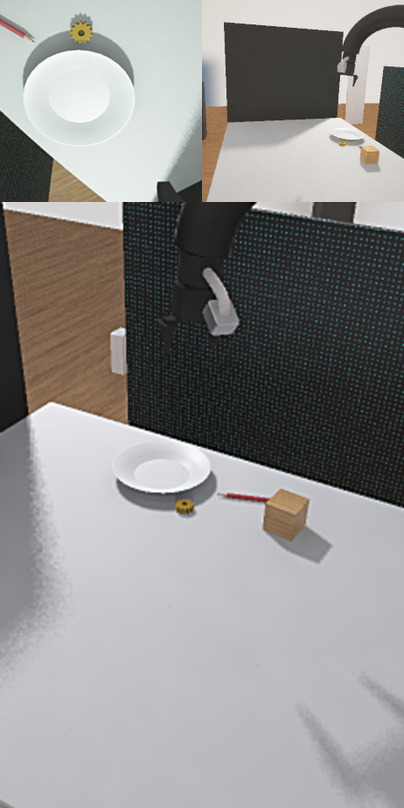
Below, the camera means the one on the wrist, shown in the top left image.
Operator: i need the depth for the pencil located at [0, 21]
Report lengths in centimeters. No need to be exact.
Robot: 33
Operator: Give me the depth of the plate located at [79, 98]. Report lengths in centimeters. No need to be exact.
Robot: 41
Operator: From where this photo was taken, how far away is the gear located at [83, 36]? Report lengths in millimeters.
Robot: 350
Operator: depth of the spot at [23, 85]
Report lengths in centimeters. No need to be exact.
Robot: 40
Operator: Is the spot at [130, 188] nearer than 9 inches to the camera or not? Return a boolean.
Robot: false
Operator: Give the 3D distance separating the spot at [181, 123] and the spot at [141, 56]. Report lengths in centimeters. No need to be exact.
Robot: 16
